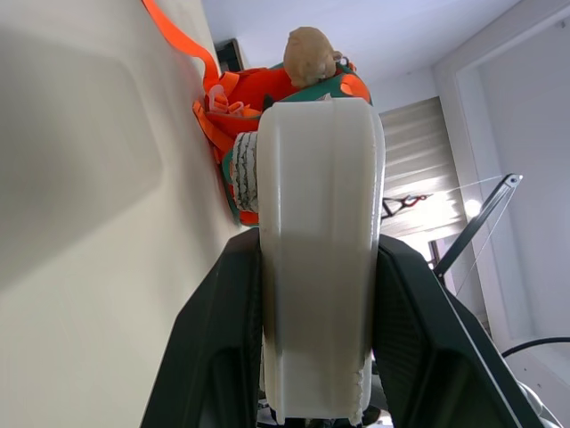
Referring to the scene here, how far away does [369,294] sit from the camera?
3.03 inches

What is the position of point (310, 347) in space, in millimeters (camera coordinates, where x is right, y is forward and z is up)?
(6, 81, -30)

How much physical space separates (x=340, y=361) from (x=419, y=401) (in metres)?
0.02

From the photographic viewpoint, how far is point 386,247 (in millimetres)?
77

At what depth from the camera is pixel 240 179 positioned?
90 mm

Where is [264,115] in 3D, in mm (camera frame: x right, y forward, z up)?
(-5, 78, 22)

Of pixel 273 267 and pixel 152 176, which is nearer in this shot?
pixel 273 267

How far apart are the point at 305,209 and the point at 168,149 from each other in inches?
8.74

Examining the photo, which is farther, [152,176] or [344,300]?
[152,176]

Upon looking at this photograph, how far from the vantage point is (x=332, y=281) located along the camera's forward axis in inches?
2.97

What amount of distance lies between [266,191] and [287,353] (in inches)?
1.50

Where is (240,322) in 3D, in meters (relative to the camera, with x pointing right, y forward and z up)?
(-0.008, 0.060, -0.018)

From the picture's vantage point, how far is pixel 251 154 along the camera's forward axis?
0.290ft

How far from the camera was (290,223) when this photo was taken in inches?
2.90

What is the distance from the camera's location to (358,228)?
0.07 meters

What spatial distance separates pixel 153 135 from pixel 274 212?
20.1 cm

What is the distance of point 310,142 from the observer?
2.89 inches

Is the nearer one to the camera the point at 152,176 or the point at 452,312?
the point at 452,312

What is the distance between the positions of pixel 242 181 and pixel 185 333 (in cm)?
4.1

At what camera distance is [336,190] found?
0.07m
